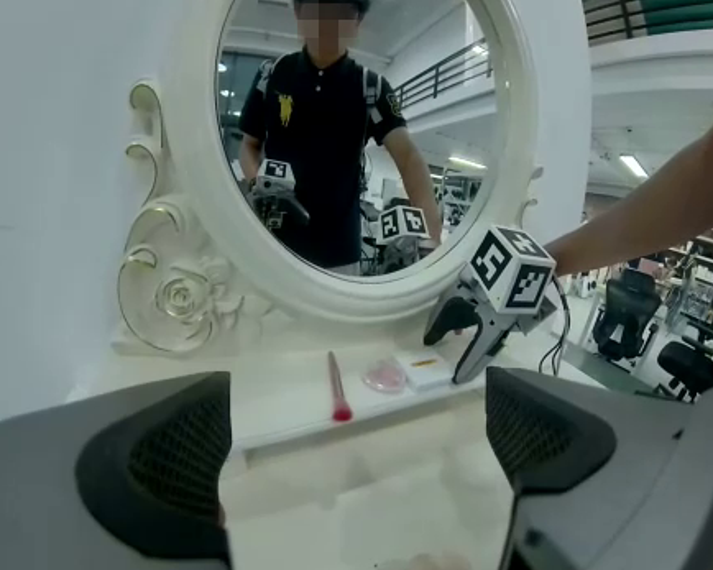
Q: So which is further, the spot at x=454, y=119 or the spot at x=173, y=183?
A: the spot at x=454, y=119
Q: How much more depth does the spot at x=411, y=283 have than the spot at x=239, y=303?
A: about 3.0 inches
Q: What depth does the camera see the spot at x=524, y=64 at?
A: about 10.9 inches
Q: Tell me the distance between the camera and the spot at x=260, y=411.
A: about 9.7 inches
